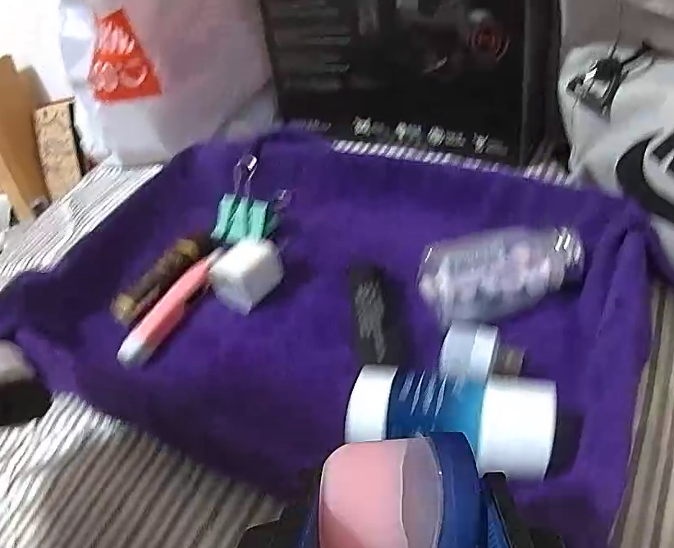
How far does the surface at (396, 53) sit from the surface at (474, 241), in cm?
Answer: 18.2 cm
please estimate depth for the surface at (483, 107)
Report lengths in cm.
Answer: 33.5 cm
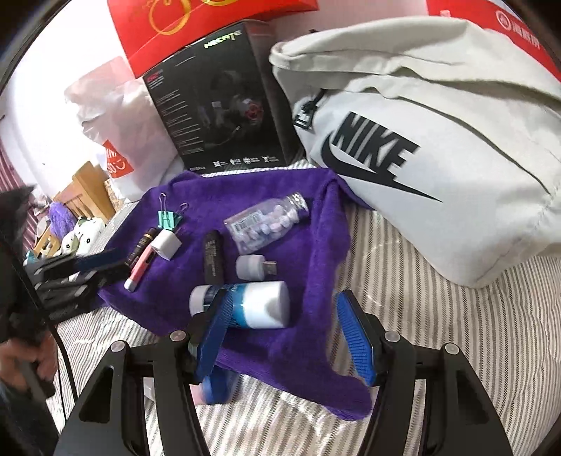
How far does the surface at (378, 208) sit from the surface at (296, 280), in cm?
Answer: 10.1 cm
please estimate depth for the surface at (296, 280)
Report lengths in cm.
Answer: 18.4 cm
